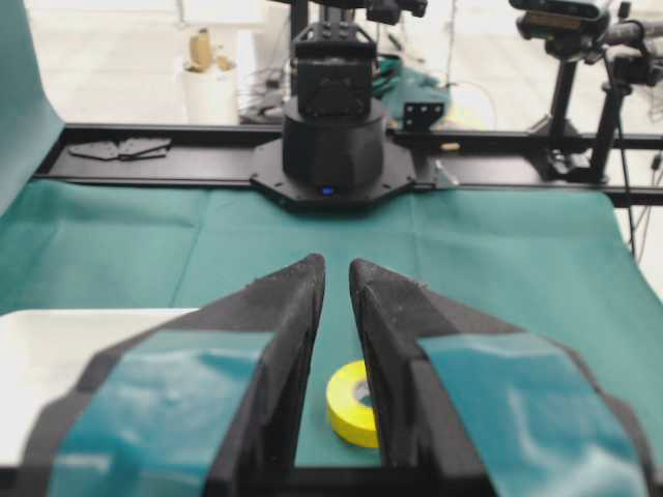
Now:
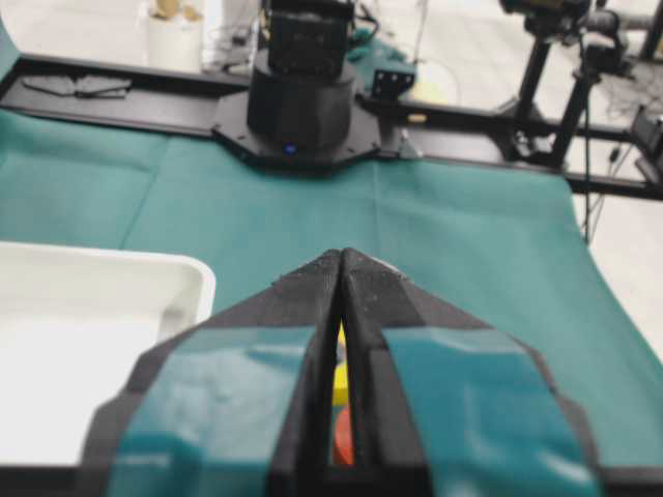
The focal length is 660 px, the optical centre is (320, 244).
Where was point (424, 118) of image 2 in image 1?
[457, 146]
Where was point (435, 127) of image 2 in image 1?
[469, 154]
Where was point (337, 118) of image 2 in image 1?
[370, 156]
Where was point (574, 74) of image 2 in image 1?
[603, 87]
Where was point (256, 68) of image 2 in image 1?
[287, 116]
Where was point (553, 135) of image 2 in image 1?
[590, 149]
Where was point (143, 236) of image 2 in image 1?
[191, 291]
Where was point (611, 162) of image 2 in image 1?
[654, 170]
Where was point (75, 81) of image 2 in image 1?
[117, 144]
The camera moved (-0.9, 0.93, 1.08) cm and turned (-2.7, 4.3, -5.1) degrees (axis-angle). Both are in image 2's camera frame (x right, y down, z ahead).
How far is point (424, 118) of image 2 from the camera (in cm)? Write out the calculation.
Same point in image 1: (457, 146)
Lens distortion: small
With the camera's turn undone = (457, 146) rotated by (2.7, -4.3, 5.1) degrees = (416, 126)
Disparity in x = 416 − 424 = -8 px, too small to triangulate
Depth by eye ≈ 95.1 cm
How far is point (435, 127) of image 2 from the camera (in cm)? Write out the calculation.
Same point in image 1: (469, 154)
Lens distortion: small
With the camera's turn undone = (469, 154) rotated by (2.7, -4.3, 5.1) degrees = (427, 135)
Disparity in x = 427 − 435 = -8 px, too small to triangulate
Depth by eye ≈ 93.4 cm
